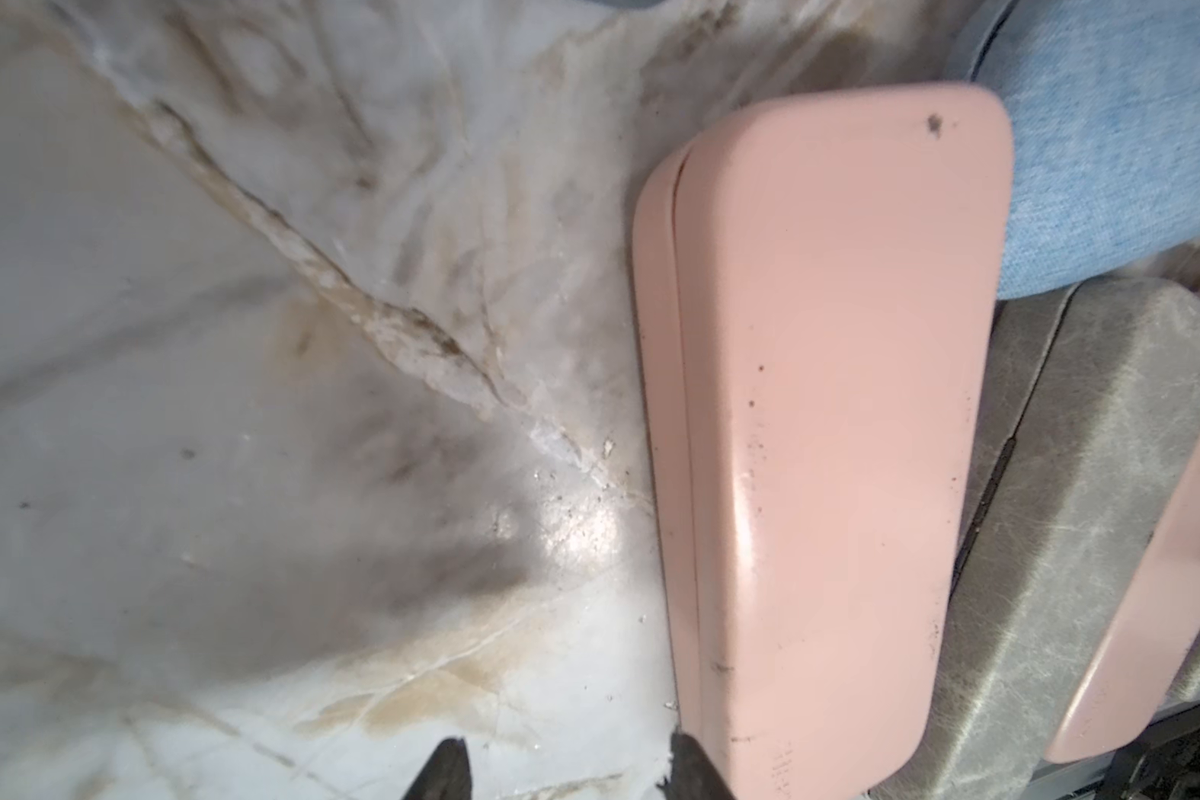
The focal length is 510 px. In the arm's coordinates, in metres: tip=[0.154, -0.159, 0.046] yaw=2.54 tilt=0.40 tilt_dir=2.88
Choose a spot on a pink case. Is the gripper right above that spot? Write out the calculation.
Pink case: pixel (820, 226)
Spot straight below the gripper: (520, 644)
Gap right in the image ≈ 0.045 m
Gap up in the image ≈ 0.086 m
Image right, in the arm's axes = (cos(yaw), sin(yaw)) = (cos(2.54), sin(2.54)) = (-0.824, 0.566)
Image up, in the arm's axes = (-sin(yaw), cos(yaw)) = (-0.566, -0.824)
Move = gap right · image right + gap up · image up = 0.045 · (-0.824, 0.566) + 0.086 · (-0.566, -0.824) = (-0.086, -0.045) m
Goal = tip + move = (0.154, -0.159) + (-0.086, -0.045) = (0.068, -0.204) m
Length of the move = √((-0.086)² + (-0.045)²) = 0.097 m
Lined up (within 0.02 m)? 0.097 ≥ 0.02, so no
